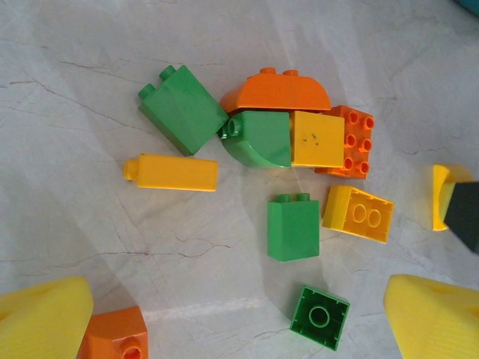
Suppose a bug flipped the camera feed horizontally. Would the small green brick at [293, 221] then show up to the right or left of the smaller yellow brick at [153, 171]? Left.
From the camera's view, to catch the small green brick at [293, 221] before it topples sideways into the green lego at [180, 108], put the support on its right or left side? Left.
